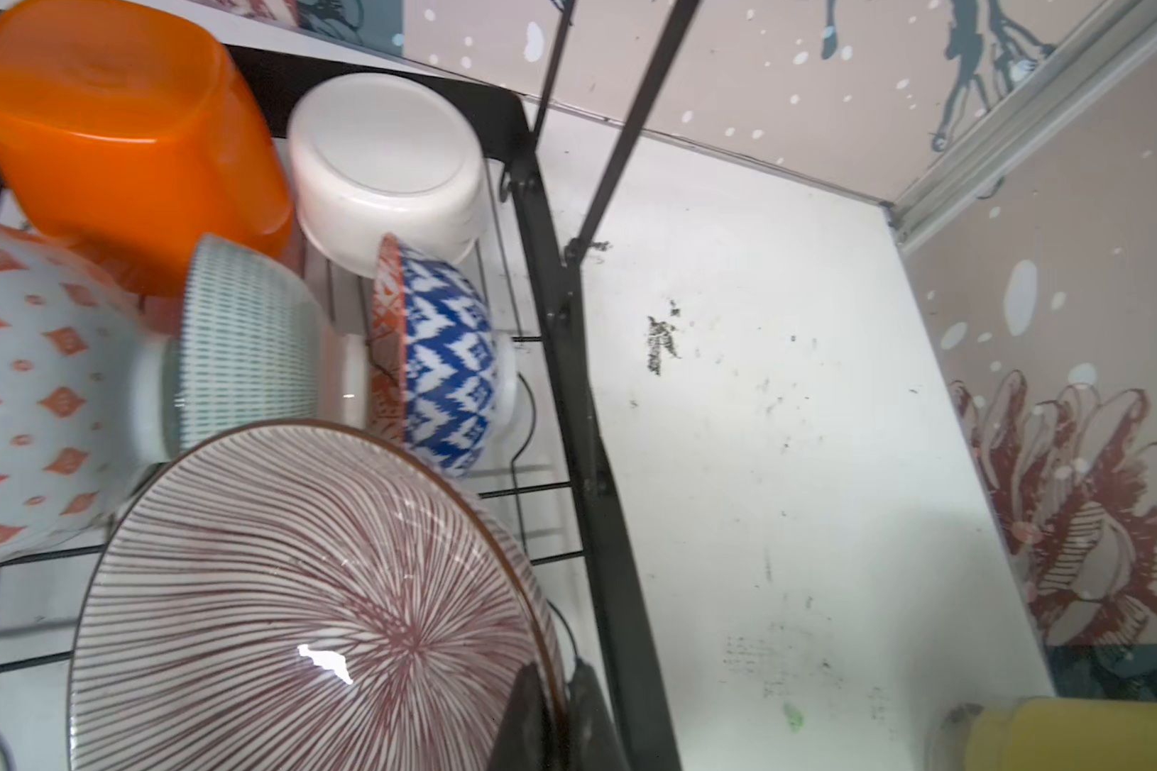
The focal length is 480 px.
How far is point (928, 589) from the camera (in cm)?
33.7
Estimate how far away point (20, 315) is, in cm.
14.4
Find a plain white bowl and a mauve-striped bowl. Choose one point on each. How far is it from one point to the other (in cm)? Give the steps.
Plain white bowl: pixel (385, 151), depth: about 25.4 cm
Mauve-striped bowl: pixel (314, 621), depth: about 13.3 cm
Difference in the image plane: about 18.6 cm
Depth difference = 25.4 - 13.3 = 12.1 cm
Total distance = sqrt(difference in the image plane^2 + depth difference^2) = sqrt(18.6^2 + 12.1^2) = 22.2 cm
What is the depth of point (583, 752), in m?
0.069
